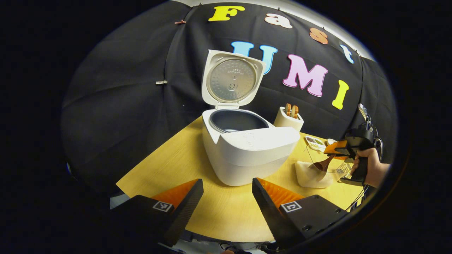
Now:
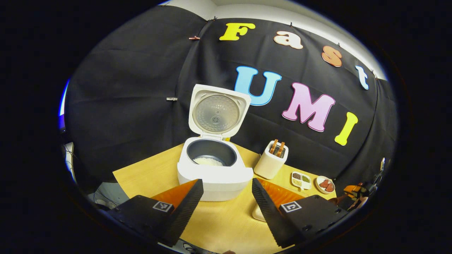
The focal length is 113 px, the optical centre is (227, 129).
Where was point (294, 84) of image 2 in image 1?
[290, 56]
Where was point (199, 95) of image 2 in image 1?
[214, 60]
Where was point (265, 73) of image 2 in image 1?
[261, 47]
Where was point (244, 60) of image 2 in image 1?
[238, 36]
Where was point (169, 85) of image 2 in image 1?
[157, 69]
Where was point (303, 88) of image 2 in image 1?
[298, 59]
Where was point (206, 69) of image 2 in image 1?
[197, 48]
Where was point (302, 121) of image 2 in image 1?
[302, 87]
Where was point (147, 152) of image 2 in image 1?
[145, 149]
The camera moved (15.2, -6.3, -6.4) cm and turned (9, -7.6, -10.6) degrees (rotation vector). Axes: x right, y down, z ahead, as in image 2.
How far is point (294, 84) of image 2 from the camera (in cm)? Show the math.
In image 1: (290, 56)
Lens distortion: too large to triangulate
Estimated depth ≈ 60.9 cm
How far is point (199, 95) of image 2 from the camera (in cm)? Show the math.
In image 1: (214, 60)
Lens distortion: too large to triangulate
Estimated depth ≈ 40.8 cm
